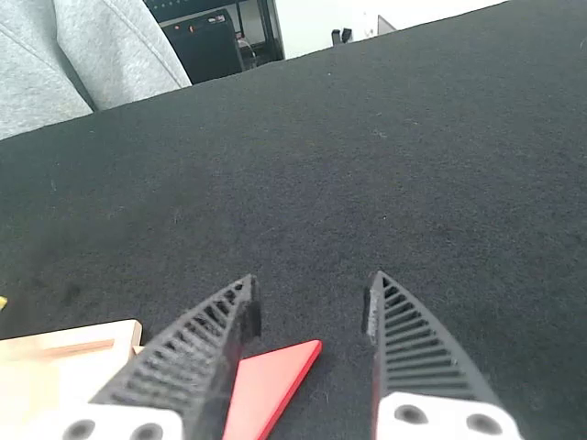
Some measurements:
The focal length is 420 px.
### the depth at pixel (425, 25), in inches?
13.8 inches.

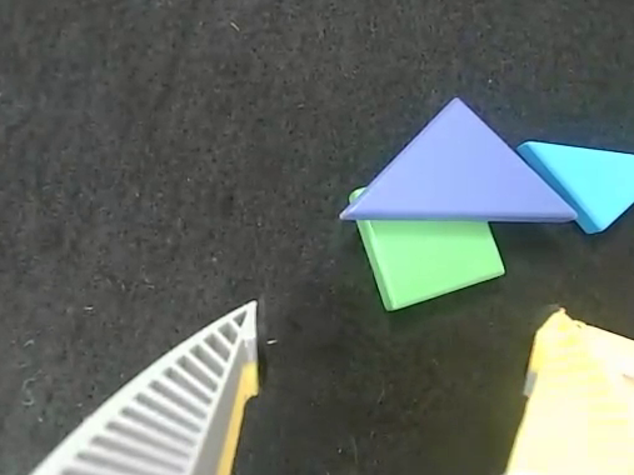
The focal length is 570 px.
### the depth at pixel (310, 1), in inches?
6.8 inches.

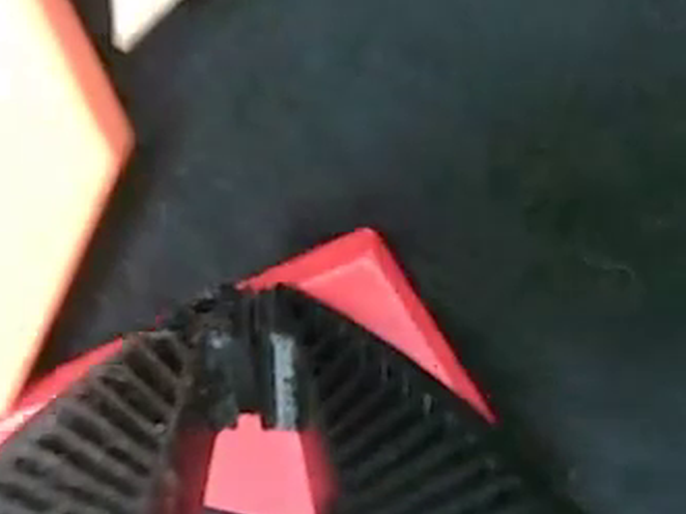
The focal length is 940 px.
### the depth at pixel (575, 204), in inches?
4.6 inches.

